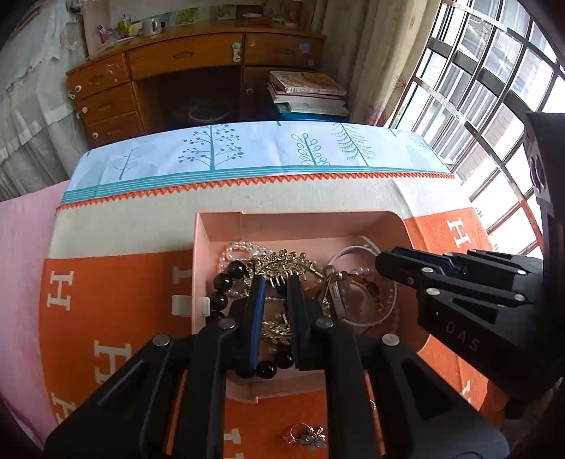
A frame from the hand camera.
(1) Of the point at column 168, row 240 and the point at column 399, row 174, which sits deeper in the scene?
Solution: The point at column 399, row 174.
(2) Of the point at column 265, row 36 and the point at column 225, row 238, which sits deeper in the scene?
Solution: The point at column 265, row 36.
(3) Of the point at column 193, row 78 and the point at column 165, row 210, which sits deeper in the scene?
Solution: The point at column 193, row 78.
(4) Length of the straight line joining the point at column 165, row 210 and the point at column 265, row 36?
Solution: Roughly 84.6 cm.
(5) depth of the point at column 163, row 126
Solution: Roughly 102.8 cm.
